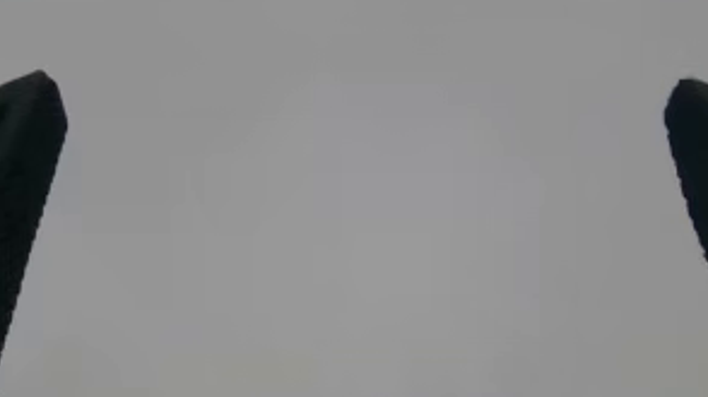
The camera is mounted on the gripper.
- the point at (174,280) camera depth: 0.262 m
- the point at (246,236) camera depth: 0.278 m
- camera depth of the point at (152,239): 0.271 m
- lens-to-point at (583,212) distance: 0.311 m
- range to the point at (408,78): 0.349 m
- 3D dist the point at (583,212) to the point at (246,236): 0.131 m
